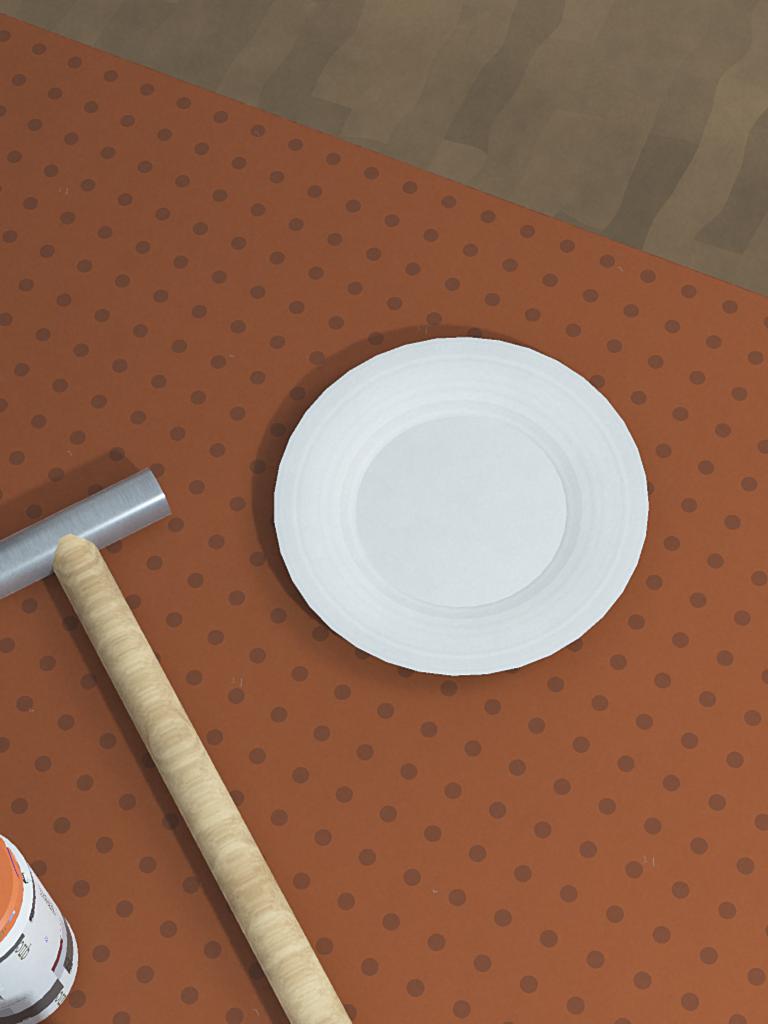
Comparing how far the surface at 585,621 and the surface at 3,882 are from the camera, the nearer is the surface at 3,882.
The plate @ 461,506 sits 44.0 inches from the camera.
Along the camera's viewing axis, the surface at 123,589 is 43.7 inches out.
